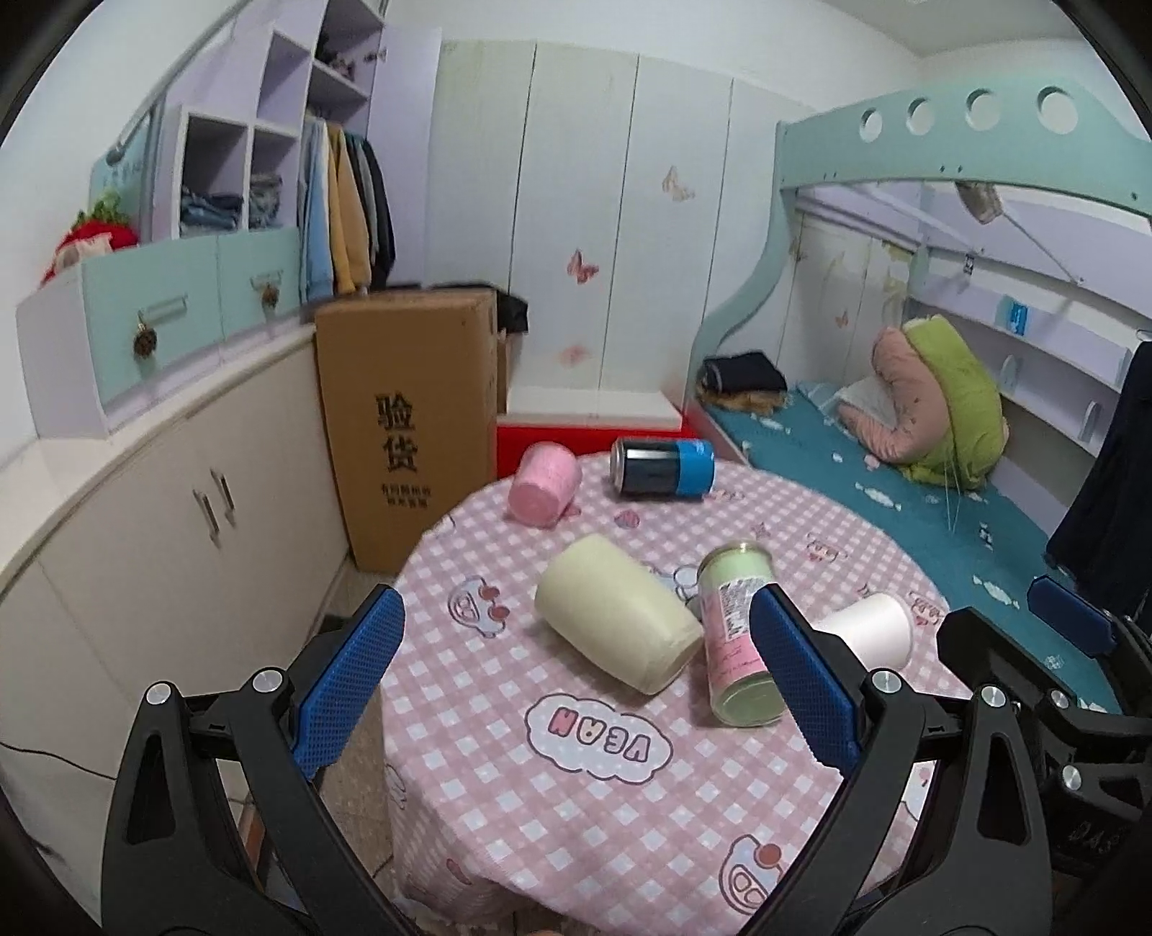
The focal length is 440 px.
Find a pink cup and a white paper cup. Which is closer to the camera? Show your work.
Pink cup: at (543, 485), depth ≈ 43.3 cm
White paper cup: at (868, 627), depth ≈ 26.0 cm
Compare the depths: 26.0 < 43.3
Closer: white paper cup
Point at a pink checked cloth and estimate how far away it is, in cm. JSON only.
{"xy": [577, 813], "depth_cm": 20.0}
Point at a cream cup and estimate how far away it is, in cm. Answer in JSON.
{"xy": [619, 626], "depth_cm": 27.1}
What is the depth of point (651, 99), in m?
1.281
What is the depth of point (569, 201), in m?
1.483
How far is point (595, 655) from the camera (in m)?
0.278
